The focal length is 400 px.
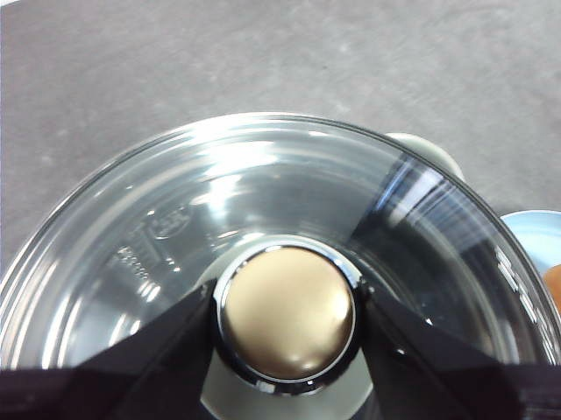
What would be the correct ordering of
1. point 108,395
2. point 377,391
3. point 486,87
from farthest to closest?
point 486,87, point 377,391, point 108,395

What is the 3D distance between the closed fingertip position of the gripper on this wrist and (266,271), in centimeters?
2.5

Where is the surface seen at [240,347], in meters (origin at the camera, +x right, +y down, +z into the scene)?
(-0.012, 0.036, 0.103)

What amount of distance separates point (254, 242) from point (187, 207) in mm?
61

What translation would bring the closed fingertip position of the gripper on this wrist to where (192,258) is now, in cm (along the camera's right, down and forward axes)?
(-4.6, -0.3, 6.2)

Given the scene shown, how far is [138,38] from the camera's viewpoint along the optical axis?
1.473 feet

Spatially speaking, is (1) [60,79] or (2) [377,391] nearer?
(2) [377,391]

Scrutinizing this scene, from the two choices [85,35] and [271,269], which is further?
[85,35]

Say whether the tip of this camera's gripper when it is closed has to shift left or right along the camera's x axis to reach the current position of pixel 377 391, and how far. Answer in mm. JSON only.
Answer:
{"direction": "right", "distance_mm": 24}

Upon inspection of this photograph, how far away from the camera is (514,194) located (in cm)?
38.4

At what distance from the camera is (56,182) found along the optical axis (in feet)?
1.186

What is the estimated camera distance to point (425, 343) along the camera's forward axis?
87 mm

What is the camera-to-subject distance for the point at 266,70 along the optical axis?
43.9 cm

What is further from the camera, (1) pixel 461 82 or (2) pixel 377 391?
(1) pixel 461 82

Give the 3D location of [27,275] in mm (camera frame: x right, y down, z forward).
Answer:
(-101, 25, 155)

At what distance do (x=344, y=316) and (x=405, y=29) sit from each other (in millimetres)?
471

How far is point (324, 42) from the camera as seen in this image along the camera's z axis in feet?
1.527

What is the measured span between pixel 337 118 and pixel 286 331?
0.339 metres

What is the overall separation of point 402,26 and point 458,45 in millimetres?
69

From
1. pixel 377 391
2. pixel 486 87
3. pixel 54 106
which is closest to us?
pixel 377 391

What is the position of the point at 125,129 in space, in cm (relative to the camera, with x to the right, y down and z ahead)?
(-15.8, -8.0, 39.1)

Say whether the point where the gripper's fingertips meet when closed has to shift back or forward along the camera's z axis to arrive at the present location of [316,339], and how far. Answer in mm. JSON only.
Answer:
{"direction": "back", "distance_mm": 30}

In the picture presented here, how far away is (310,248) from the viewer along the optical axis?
0.115m

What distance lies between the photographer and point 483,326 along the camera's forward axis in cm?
16.3

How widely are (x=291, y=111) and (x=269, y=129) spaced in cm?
23.7

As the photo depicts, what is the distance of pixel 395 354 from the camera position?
0.296ft

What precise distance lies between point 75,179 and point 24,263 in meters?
0.232
